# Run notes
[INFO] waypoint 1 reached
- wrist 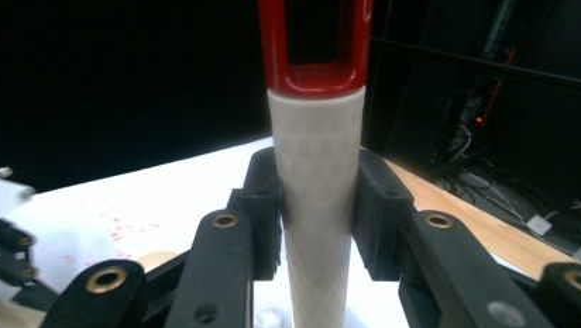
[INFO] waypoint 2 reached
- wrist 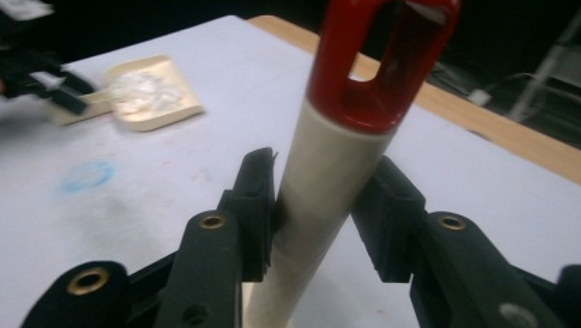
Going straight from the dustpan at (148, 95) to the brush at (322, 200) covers 16 inches.
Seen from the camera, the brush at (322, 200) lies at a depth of 3 inches.
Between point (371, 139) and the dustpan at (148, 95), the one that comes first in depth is point (371, 139).
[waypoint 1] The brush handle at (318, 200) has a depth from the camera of 3 inches.
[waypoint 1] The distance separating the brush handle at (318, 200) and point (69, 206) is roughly 14 inches.
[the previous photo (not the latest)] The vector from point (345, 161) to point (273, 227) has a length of 1 inch.
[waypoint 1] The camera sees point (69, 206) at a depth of 14 inches.
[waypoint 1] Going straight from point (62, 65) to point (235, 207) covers 40 inches.
